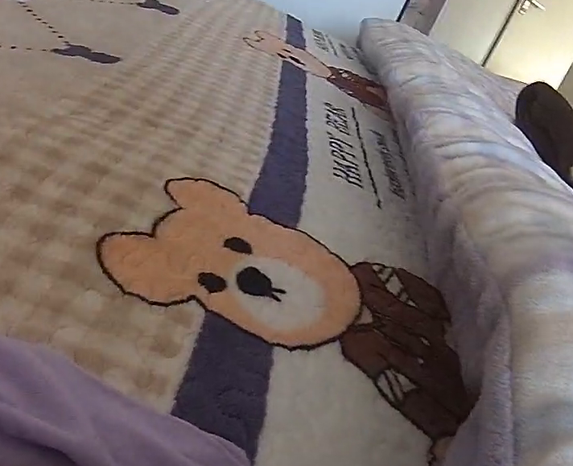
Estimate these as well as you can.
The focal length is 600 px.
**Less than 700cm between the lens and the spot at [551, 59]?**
yep

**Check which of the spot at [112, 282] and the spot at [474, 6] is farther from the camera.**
the spot at [474, 6]

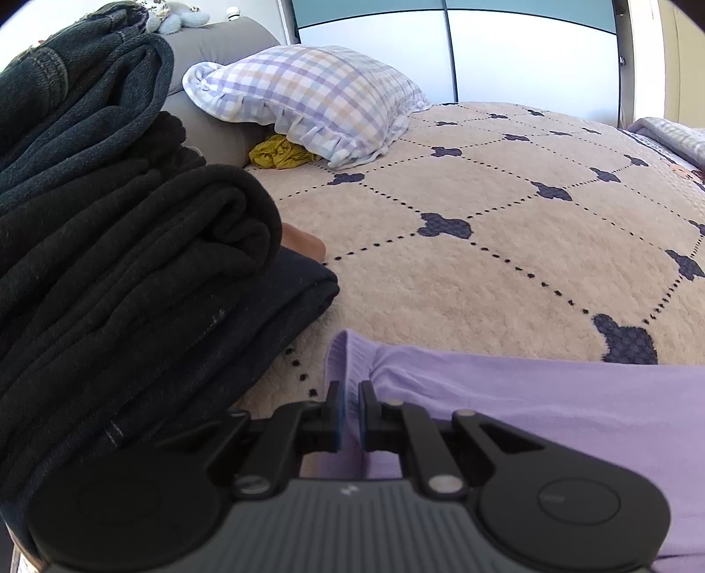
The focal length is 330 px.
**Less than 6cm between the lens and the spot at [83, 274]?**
nope

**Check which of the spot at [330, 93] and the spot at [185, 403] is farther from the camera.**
the spot at [330, 93]

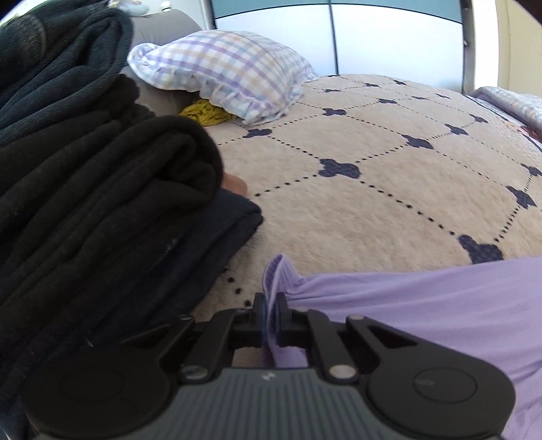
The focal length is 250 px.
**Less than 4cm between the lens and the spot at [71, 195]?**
nope

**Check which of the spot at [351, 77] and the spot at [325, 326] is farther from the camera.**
the spot at [351, 77]

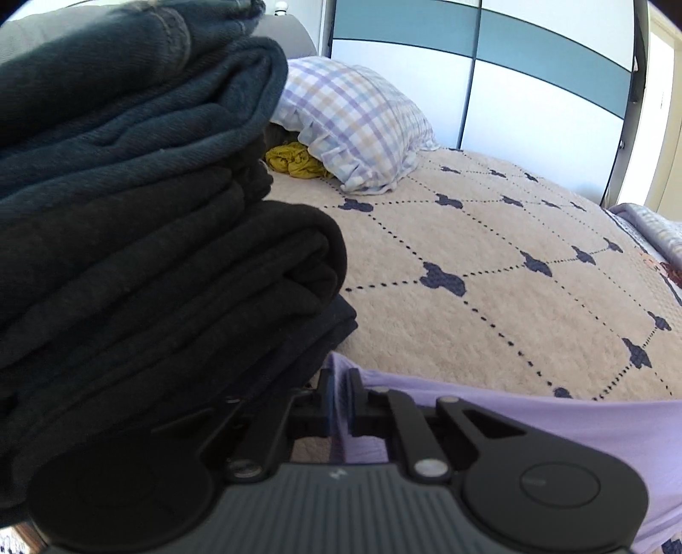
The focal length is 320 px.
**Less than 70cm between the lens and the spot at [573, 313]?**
yep

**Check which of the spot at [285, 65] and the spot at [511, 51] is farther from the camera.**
the spot at [511, 51]

